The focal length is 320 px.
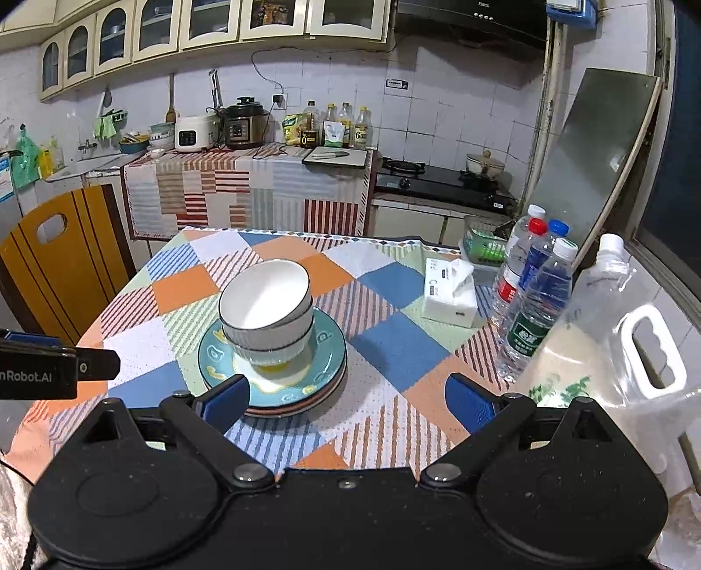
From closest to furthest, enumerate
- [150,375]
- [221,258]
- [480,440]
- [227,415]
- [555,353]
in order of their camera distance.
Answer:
[480,440] < [227,415] < [555,353] < [150,375] < [221,258]

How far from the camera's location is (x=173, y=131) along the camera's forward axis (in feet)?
5.09

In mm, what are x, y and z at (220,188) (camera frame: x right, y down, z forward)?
(-618, -573, 1461)

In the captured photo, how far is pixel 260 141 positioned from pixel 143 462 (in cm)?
186.7

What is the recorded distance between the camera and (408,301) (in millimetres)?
608

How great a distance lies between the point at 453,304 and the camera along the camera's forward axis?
0.54m

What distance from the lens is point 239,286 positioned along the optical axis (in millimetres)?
411

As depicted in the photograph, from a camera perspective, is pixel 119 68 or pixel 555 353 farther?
pixel 119 68

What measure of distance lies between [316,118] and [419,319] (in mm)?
1499

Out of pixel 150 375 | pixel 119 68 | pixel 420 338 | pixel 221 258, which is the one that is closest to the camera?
pixel 150 375

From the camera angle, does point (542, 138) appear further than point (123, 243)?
Yes

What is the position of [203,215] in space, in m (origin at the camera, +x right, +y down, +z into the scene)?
(-0.744, -0.466, 1.554)

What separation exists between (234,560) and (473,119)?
1.98m

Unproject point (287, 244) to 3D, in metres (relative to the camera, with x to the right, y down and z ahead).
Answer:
(-0.137, -0.142, 0.759)

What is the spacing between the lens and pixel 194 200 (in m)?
1.50

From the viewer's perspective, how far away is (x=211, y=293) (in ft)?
1.94

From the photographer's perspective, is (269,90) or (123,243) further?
(269,90)

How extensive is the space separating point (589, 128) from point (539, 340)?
0.93 m

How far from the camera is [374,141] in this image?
1680 mm

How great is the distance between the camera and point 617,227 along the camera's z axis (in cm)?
70.7

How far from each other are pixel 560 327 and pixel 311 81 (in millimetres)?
1770

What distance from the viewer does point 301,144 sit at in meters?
1.61

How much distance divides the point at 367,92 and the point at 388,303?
57.88 inches
